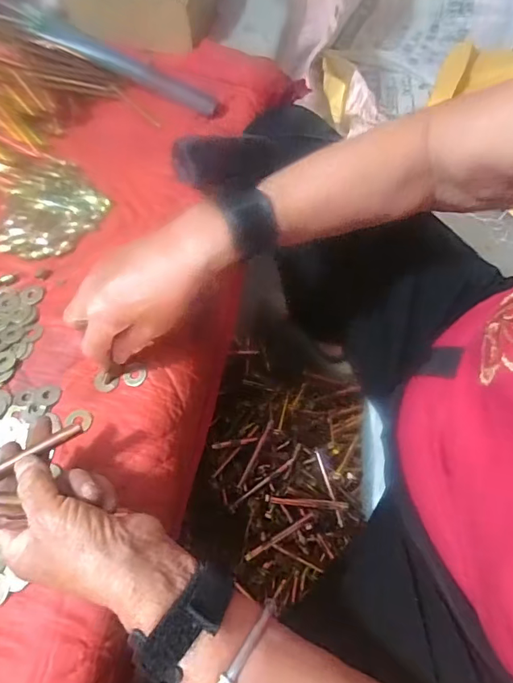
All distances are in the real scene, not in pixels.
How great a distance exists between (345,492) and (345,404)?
0.609ft

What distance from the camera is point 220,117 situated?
1.902ft

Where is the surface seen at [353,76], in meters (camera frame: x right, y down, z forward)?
(0.243, -0.665, 1.141)

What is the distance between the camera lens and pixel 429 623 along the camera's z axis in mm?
340

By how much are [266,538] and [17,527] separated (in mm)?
361

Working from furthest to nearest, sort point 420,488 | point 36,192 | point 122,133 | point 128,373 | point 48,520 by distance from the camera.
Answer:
1. point 122,133
2. point 36,192
3. point 128,373
4. point 420,488
5. point 48,520

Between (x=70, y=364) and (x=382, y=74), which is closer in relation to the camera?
(x=70, y=364)

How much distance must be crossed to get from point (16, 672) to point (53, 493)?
129mm

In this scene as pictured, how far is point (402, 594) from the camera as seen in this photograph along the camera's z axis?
1.167ft

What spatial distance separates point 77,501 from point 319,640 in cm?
21.6

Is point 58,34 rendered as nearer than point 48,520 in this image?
No

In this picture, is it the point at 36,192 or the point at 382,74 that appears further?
the point at 382,74

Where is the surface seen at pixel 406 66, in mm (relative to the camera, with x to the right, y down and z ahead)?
(432, -791, 1304)

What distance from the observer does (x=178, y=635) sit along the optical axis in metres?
0.247

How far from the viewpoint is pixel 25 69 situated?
1.805 feet

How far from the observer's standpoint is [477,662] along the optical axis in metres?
0.315

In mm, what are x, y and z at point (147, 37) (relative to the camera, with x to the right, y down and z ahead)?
(-154, -431, 644)

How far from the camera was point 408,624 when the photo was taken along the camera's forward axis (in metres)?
0.343

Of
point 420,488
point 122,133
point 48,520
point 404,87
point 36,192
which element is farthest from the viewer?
point 404,87

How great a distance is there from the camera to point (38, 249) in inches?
18.73

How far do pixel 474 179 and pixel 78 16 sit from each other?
0.608 meters

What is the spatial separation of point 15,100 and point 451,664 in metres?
0.707

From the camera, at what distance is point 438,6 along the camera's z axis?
1317 mm
